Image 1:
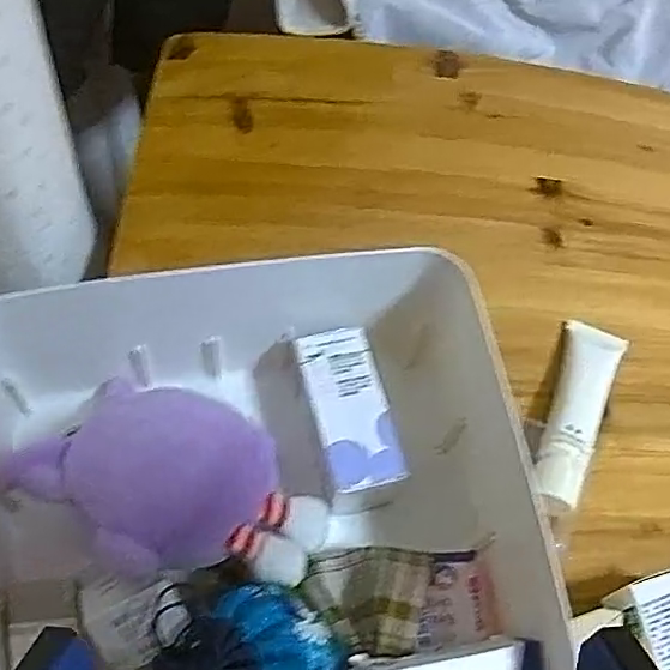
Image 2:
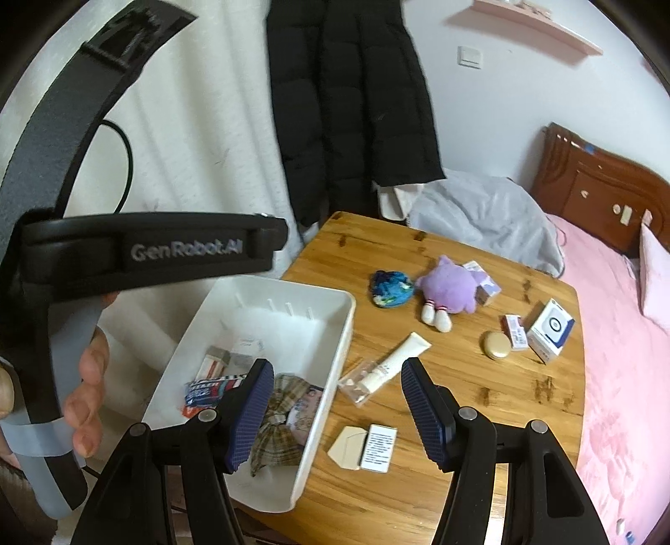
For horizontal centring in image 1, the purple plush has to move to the right.
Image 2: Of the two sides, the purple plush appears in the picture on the right.
